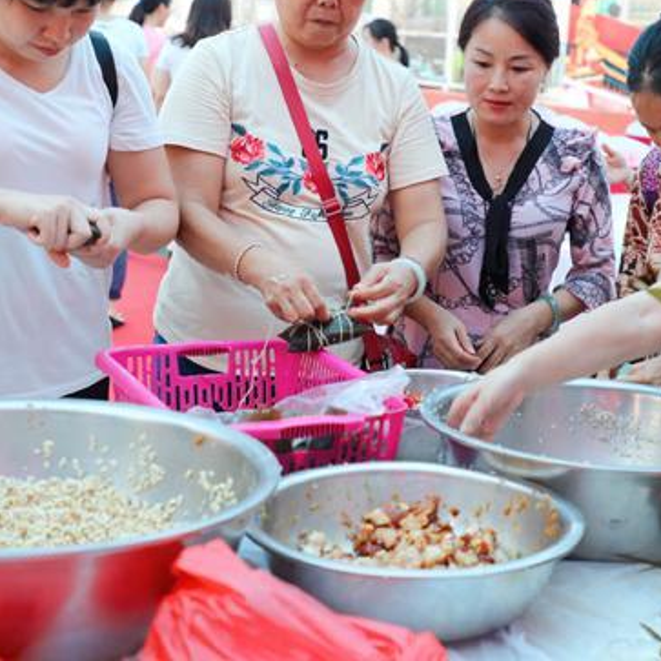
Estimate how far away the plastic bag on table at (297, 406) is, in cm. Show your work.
Endpoints: (191, 414), (407, 371)
Real size ≈ 31.9 cm
Apparent size = sqrt((407 - 191)^2 + (414 - 371)^2) = 220 px
Focal length ≈ 1090 px
Depth = focal length * real size / apparent size = 1090 * 31.9 / 220 = 158.1 cm
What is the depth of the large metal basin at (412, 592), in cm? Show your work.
Endpoints: (265, 502), (549, 579)
Real size ≈ 35.0 cm
Apparent size = sqrt((549 - 265)^2 + (579 - 502)^2) = 294 px
Depth = focal length * real size / apparent size = 1090 * 35.0 / 294 = 129.8 cm
